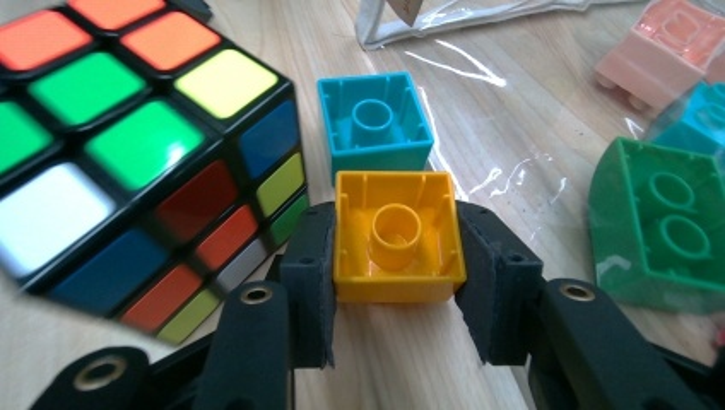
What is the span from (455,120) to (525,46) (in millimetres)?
62

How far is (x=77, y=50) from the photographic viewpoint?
0.07 metres

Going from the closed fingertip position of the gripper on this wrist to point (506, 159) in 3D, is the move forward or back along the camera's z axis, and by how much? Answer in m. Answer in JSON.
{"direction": "forward", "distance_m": 0.028}

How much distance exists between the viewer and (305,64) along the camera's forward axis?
0.520 feet

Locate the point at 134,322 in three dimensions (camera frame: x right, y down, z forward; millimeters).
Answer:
(-46, 24, 75)

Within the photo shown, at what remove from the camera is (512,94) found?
158 millimetres

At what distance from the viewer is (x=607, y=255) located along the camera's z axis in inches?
4.35

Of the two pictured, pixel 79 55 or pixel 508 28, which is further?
pixel 508 28

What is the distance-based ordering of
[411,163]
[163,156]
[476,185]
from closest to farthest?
[163,156] < [411,163] < [476,185]

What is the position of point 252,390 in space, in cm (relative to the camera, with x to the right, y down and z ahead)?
(-1.4, 2.4, 4.7)

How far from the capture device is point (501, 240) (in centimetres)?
7.5

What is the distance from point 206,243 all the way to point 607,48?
0.655ft

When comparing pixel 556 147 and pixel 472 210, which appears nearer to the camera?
pixel 472 210

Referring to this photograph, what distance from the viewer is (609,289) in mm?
109

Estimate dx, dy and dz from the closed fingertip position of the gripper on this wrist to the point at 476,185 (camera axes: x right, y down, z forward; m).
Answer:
(0.032, -0.014, 0.021)

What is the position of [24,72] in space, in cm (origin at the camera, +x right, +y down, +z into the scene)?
(-6.2, -2.5, 6.8)

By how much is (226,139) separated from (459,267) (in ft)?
0.18

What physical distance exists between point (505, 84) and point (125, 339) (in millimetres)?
166

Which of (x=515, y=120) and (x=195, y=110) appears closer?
(x=195, y=110)

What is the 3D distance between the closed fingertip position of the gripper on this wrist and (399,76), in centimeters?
5.1

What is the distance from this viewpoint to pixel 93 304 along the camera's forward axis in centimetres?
6.2

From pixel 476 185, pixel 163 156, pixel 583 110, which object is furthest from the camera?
pixel 583 110

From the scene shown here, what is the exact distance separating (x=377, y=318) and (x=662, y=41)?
0.493 ft

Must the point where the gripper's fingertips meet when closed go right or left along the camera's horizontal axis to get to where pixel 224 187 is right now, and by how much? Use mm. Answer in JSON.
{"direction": "left", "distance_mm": 36}

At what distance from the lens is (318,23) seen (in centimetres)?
17.4

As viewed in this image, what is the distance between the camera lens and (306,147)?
0.14m

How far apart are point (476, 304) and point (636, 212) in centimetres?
6.1
